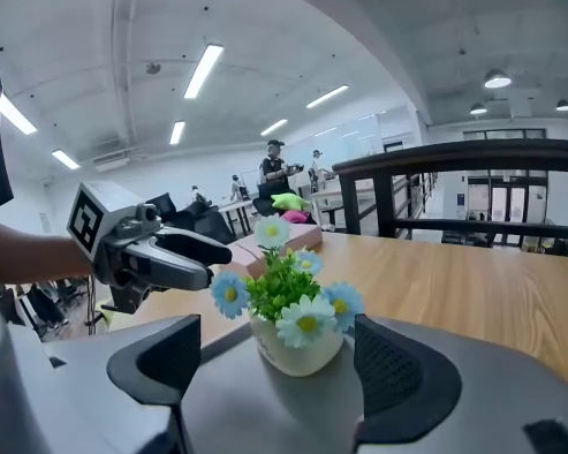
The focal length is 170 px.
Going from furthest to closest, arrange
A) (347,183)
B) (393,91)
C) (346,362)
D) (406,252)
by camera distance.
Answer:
1. (393,91)
2. (347,183)
3. (406,252)
4. (346,362)

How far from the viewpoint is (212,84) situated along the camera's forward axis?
3189mm

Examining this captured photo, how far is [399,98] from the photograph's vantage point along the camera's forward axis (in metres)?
3.42

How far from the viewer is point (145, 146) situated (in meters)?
4.02

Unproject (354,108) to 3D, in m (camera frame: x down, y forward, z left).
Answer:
(-3.367, 4.275, -2.022)

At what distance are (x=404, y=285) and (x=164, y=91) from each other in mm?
4799

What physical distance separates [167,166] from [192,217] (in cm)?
499.4

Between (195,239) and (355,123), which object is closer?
(195,239)

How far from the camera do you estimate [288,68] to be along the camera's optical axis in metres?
3.30

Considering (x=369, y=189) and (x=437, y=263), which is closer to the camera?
(x=437, y=263)

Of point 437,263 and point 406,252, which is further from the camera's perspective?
point 406,252

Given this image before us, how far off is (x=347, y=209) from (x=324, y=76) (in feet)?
16.66

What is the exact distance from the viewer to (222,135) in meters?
5.62

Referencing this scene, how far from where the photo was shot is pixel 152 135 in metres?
4.10

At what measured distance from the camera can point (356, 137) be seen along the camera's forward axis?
4.53 metres

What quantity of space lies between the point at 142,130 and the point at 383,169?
5920mm

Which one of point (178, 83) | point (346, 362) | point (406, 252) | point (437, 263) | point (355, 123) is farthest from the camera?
point (355, 123)

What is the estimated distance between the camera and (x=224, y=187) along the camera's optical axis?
19.277ft

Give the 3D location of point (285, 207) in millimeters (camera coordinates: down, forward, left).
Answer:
(-179, 1632, -11)

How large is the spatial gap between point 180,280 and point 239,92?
529.7 cm

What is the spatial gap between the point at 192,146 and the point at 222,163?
3.813 ft

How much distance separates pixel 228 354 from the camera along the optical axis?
8.71 inches

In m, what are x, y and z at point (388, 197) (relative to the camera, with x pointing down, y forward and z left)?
(-0.103, 0.555, -0.365)
